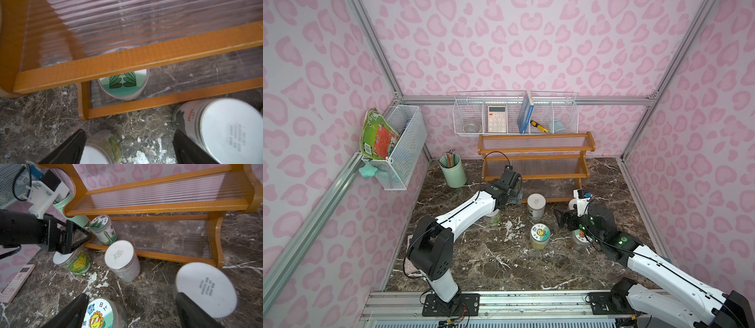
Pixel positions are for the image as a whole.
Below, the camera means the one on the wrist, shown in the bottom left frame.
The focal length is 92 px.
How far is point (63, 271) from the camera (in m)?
0.406
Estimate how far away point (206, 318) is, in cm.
6.1
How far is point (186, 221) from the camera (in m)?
0.359
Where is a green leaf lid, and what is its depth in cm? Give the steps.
Position in the image: (101, 227)
Endpoints: (89, 227), (109, 218)
Size in the image = sqrt((109 - 89)**2 + (227 - 218)**2) = 22 px
Real size ~ 8.1 cm
Depth = focal length * real size / size in the image = 92 * 8.1 / 22 = 33.9 cm
